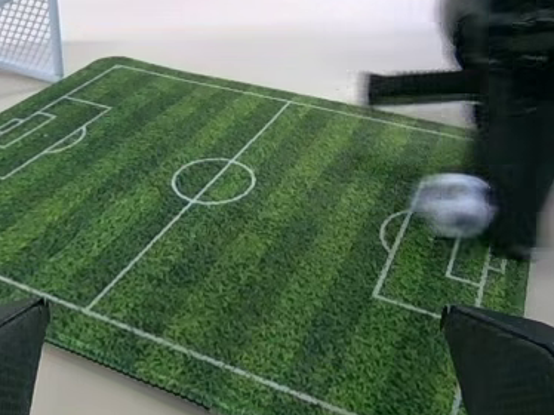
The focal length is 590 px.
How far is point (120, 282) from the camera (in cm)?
19.1
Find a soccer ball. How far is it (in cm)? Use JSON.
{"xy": [456, 208], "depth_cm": 20.7}
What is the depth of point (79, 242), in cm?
20.8
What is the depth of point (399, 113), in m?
0.289
